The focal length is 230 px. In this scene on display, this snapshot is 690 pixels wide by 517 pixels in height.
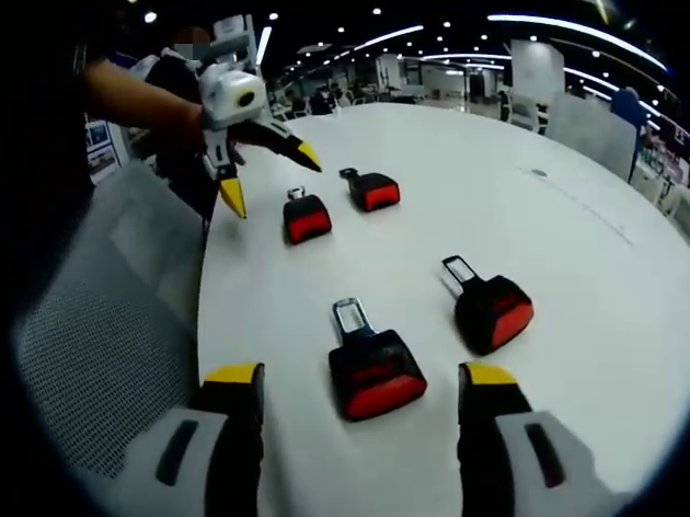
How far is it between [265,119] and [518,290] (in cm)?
33.9

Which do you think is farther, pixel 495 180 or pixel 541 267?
pixel 495 180

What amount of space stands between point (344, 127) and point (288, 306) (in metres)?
0.789

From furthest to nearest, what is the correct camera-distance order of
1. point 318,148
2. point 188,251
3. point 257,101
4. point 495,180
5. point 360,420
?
point 318,148 → point 495,180 → point 188,251 → point 257,101 → point 360,420

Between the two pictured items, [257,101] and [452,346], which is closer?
[452,346]

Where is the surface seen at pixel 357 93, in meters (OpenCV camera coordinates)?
(0.268, -3.914, 4.474)

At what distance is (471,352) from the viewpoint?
13.4 centimetres

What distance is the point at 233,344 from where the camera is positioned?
0.170 meters

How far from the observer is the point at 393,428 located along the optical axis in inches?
4.25

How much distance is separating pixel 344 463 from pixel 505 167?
0.514 m

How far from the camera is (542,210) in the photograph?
0.237 m

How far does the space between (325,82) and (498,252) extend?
6451 mm

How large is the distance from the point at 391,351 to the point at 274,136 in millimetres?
283

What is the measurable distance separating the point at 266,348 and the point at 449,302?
14.9cm

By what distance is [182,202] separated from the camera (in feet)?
1.047

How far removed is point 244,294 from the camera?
0.213 meters

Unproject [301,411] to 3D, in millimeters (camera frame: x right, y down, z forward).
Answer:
(-29, 99, 125)

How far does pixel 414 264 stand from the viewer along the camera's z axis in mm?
206

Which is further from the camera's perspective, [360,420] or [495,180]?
[495,180]

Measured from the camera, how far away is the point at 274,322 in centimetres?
18.2

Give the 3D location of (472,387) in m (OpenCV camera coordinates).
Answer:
(0.052, 0.052, 0.073)

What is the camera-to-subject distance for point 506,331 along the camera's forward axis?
11.8 centimetres

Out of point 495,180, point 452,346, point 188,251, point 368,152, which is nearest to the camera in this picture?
point 452,346
